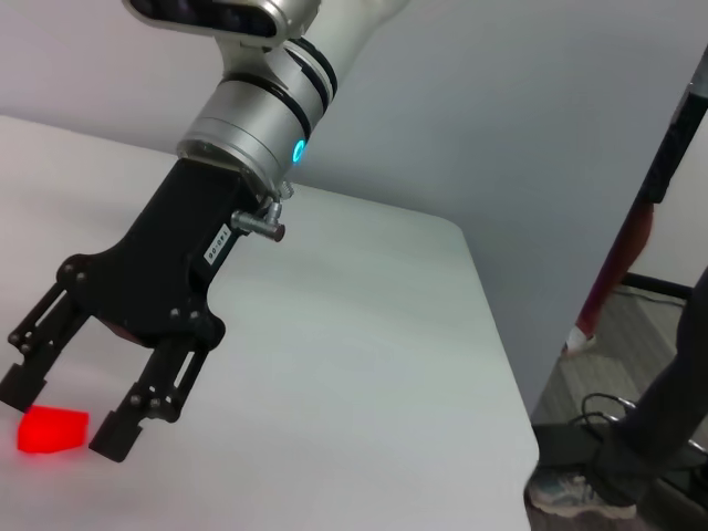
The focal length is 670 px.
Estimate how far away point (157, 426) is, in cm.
39.0
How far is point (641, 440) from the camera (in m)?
1.43
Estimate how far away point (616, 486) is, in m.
1.47
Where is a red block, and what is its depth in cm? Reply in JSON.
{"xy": [48, 430], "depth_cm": 34.8}
